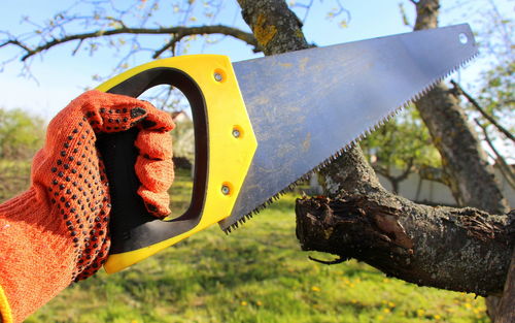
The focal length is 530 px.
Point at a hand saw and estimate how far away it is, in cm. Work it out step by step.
Position in the image: (267, 124)
Edge pixels: (112, 198), (468, 28)
Apparent size = √((468 - 112)² + (198 - 28)²) = 395 px
Actual size ≈ 35.6 cm
Depth = focal length × actual size / apparent size = 530 × 35.6 / 395 = 47.8 cm
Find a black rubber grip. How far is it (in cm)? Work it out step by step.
Position in the image: (126, 176)
Edge pixels: (136, 249), (169, 69)
Apparent size = √((169 - 136)² + (249 - 69)²) = 183 px
Actual size ≈ 14.3 cm
Depth = focal length × actual size / apparent size = 530 × 14.3 / 183 = 41.4 cm
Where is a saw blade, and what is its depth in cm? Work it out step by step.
Position in the image: (333, 102)
Edge pixels: (219, 222), (465, 24)
Apparent size = √((465 - 219)² + (222 - 24)²) = 316 px
Actual size ≈ 30.0 cm
Depth = focal length × actual size / apparent size = 530 × 30.0 / 316 = 50.3 cm
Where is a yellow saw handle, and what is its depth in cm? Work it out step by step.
Position in the image: (210, 156)
Edge pixels: (115, 271), (218, 55)
Apparent size = √((218 - 115)² + (271 - 55)²) = 239 px
Actual size ≈ 20.1 cm
Depth = focal length × actual size / apparent size = 530 × 20.1 / 239 = 44.6 cm
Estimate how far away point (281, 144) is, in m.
0.477
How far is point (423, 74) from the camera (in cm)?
57.7
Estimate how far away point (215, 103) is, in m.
0.451
